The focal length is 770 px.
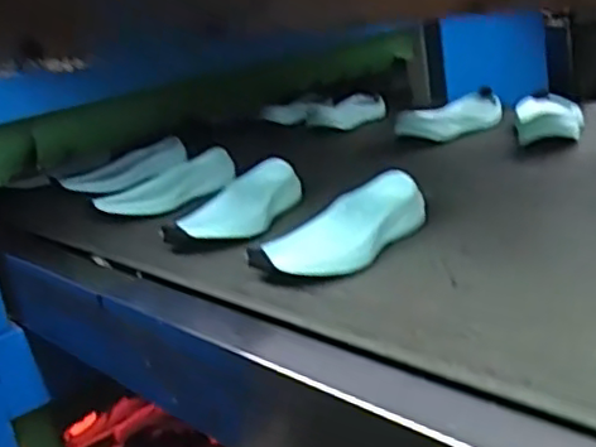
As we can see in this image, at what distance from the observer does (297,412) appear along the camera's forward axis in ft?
2.121

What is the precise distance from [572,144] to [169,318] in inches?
23.05

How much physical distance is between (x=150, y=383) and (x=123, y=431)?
2.391 ft

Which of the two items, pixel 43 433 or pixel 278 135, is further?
pixel 278 135

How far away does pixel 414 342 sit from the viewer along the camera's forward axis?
51.6 centimetres

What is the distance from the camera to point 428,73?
1.395 metres

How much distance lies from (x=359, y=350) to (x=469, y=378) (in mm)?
82

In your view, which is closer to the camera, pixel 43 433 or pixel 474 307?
pixel 474 307

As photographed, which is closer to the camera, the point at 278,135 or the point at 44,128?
the point at 44,128

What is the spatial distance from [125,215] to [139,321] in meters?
0.293

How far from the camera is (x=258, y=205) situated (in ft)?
2.709

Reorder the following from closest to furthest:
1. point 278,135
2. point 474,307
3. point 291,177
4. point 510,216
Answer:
1. point 474,307
2. point 510,216
3. point 291,177
4. point 278,135

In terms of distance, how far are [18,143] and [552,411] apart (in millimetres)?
726

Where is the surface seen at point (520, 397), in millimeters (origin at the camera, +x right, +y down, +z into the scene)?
(125, 97, 427)

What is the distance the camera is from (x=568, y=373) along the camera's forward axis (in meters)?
0.444

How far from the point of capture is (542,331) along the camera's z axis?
50.1 cm

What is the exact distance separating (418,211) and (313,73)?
65.6 centimetres

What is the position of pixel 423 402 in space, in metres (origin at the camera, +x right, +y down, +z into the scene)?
(0.071, 0.100, 0.431)

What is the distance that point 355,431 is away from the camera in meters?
0.654

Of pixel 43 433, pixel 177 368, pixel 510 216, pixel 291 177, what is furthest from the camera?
pixel 43 433

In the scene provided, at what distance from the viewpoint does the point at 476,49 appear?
1378mm

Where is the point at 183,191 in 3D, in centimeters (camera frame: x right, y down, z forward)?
(-14.4, -4.1, 97.8)

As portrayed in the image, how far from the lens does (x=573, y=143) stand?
957 millimetres
